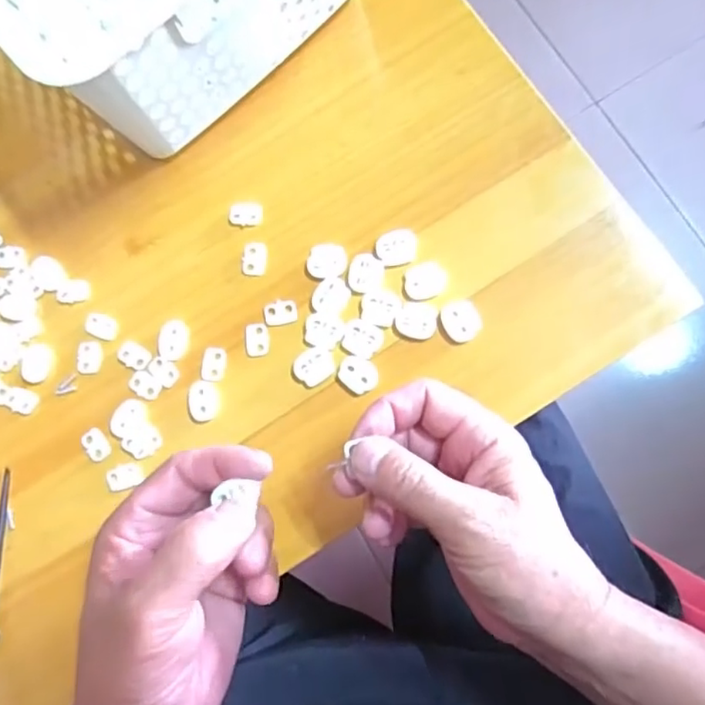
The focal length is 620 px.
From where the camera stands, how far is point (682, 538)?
3.162 ft

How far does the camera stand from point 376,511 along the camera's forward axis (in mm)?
289

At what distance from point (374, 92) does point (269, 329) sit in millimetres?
163

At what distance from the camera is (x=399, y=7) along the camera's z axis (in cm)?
39.2

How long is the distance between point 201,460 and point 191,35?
21.1 centimetres

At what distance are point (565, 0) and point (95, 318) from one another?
1.13 metres

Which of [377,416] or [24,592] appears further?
[24,592]

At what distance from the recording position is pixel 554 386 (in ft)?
1.12

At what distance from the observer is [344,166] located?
1.244 ft

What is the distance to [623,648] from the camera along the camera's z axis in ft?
0.83

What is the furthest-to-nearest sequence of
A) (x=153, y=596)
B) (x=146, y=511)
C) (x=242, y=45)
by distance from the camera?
(x=242, y=45), (x=146, y=511), (x=153, y=596)

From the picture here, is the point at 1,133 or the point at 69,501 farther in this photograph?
the point at 1,133

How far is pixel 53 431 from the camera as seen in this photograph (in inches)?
14.59

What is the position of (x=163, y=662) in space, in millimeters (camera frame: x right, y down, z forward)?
(-73, 120, 240)

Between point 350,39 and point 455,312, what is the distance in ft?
0.63

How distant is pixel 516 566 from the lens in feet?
0.82

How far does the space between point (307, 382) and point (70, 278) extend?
0.17 metres

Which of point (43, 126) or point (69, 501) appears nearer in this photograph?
point (69, 501)

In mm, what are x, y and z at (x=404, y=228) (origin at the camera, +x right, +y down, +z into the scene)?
(31, -73, 364)

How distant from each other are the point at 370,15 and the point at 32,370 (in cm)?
30.7

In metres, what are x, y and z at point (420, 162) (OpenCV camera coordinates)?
(0.041, -0.114, 0.372)

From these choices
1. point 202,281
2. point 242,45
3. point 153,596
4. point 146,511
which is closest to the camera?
point 153,596

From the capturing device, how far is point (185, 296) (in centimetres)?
37.7
